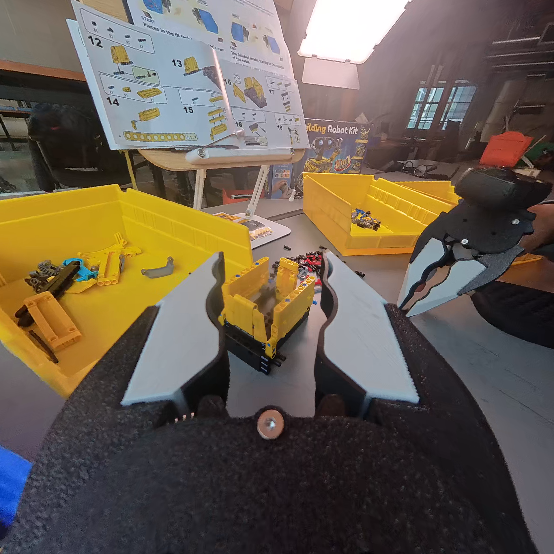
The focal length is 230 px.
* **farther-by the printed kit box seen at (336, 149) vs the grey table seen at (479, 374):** 47.2 centimetres.
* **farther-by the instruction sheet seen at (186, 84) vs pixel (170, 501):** 26.8 centimetres.
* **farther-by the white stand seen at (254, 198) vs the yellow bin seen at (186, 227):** 19.4 centimetres.
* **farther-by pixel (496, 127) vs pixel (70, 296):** 408.0 centimetres.
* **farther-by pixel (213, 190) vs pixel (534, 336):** 226.2 centimetres.
